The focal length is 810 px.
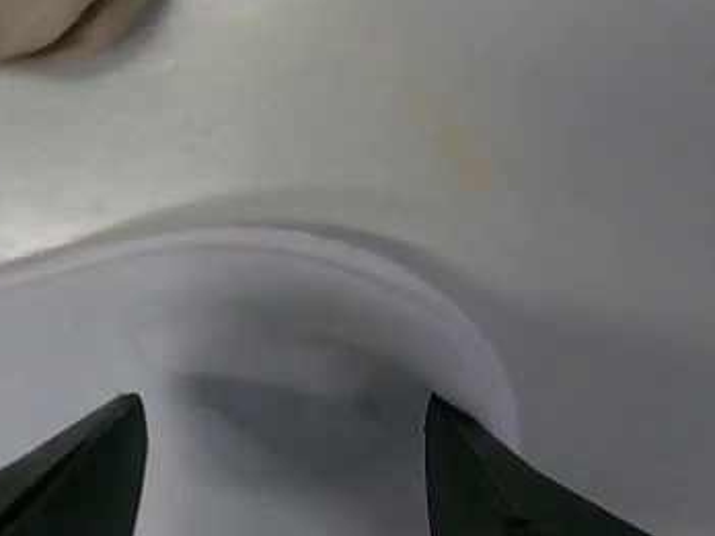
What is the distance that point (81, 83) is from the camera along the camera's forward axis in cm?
15.2

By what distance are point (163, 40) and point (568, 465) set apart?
0.115 metres

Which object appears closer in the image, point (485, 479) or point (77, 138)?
point (485, 479)

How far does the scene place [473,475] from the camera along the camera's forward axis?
0.105 meters

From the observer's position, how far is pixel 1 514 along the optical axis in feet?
0.284

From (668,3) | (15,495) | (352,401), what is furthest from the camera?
(352,401)

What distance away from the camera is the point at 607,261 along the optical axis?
0.506 ft

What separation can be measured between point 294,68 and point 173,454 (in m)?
0.084

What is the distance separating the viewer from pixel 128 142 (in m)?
0.154

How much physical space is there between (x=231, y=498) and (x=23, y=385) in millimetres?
50

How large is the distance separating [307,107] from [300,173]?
0.012 metres

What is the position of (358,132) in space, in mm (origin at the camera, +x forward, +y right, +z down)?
(151, 0, -25)

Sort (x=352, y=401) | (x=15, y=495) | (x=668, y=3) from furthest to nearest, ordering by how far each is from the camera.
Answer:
(x=352, y=401)
(x=668, y=3)
(x=15, y=495)

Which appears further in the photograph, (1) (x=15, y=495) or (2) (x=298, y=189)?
(2) (x=298, y=189)

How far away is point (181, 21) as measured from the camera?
0.484ft

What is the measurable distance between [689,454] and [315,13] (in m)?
0.113

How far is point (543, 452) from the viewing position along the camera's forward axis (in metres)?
0.166

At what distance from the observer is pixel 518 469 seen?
0.348 feet

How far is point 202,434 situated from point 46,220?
0.054 m

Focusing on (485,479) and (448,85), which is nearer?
(485,479)

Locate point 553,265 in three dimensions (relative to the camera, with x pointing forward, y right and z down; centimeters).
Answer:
(15.5, 3.7, 0.0)

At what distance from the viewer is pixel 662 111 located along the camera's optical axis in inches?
5.78

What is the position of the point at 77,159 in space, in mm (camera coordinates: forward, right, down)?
(156, -55, -21)
